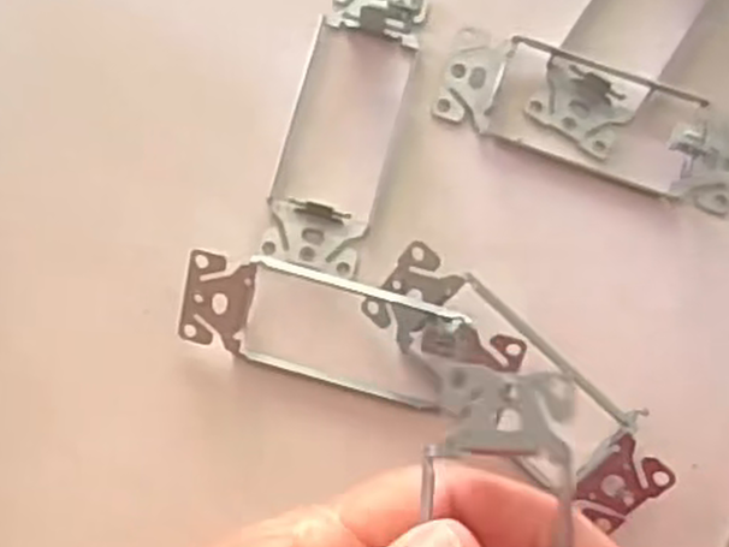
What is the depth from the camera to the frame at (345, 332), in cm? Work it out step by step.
Edge pixels: (186, 268), (526, 361)
Physical size across the view ≈ 11.3 cm
Size in the image = √((526 − 186)² + (361 − 268)²) = 352 px
Focal length ≈ 970 px
Distance = focal length × physical size ÷ size in the image = 970 × 11.3 ÷ 352 = 31.1 cm
